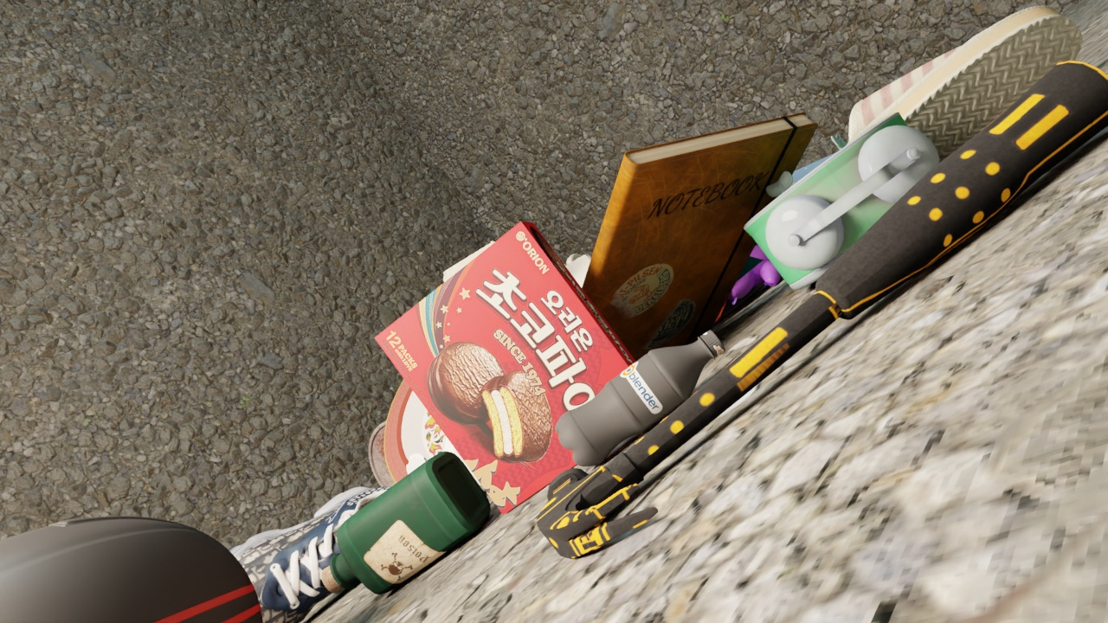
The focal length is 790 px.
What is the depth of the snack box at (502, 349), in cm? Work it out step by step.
Edges: (439, 284), (573, 465)
True size ≈ 15.7 cm
Size in the image = sqrt((573 - 439)^2 + (465 - 284)^2) = 225 px
Distance from the camera = focal length * true size / size in the image = 790 * 15.7 / 225 = 55.1 cm
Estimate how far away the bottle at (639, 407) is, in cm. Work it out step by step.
Edges: (567, 449), (718, 339)
True size ≈ 11.0 cm
Size in the image = sqrt((718 - 567)^2 + (449 - 339)^2) = 187 px
Distance from the camera = focal length * true size / size in the image = 790 * 11.0 / 187 = 46.5 cm
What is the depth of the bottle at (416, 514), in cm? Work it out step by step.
Edges: (326, 588), (475, 480)
True size ≈ 13.5 cm
Size in the image = sqrt((475 - 326)^2 + (588 - 480)^2) = 184 px
Distance from the camera = focal length * true size / size in the image = 790 * 13.5 / 184 = 58.0 cm
